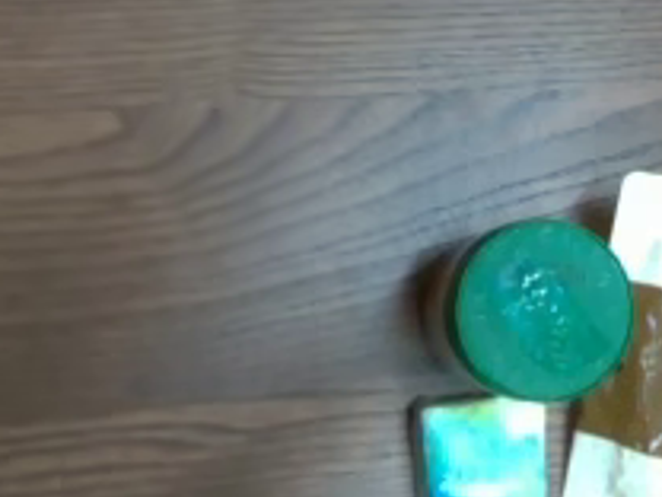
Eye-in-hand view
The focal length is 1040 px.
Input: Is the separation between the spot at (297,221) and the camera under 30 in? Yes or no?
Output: Yes.
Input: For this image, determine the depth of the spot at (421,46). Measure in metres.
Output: In this image, the depth of the spot at (421,46) is roughly 0.454 m.
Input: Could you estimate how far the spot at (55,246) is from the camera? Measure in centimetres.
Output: From the viewpoint of this photo, the spot at (55,246) is 44.3 cm away.
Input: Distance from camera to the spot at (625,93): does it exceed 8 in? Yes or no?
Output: Yes.
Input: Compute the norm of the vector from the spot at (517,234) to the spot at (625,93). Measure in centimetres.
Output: The segment joining the spot at (517,234) and the spot at (625,93) has a length of 13.1 cm.
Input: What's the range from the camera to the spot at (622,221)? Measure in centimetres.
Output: Measured from the camera, the spot at (622,221) is 40.4 cm away.
